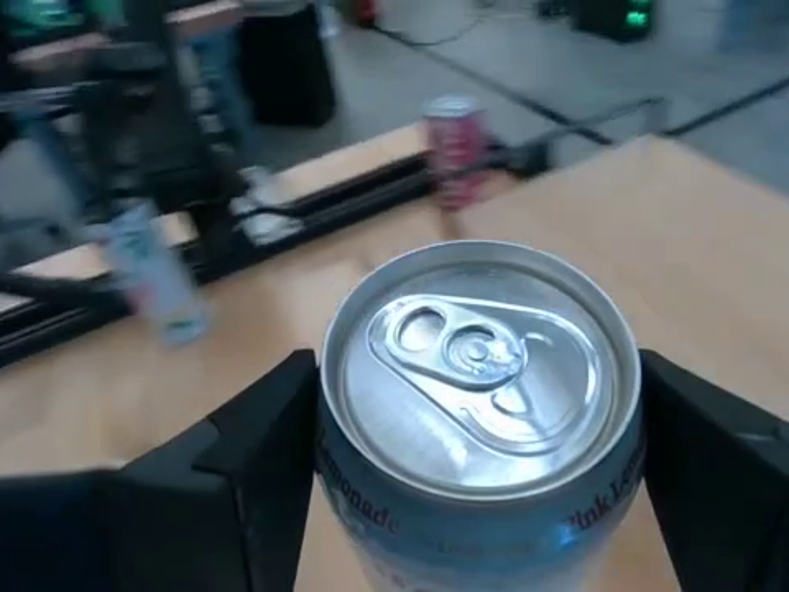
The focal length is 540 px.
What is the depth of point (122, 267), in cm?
47.0
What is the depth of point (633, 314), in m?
0.303
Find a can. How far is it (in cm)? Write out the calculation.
Position in the image: (480, 449)
Edges: (319, 416), (640, 416)
Span in the image = 640 - 319 = 321 px
Actual span ≈ 5.3 cm
Depth = focal length · actual span / span in the image = 540 · 5.3 / 321 = 8.9 cm
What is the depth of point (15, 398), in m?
0.526
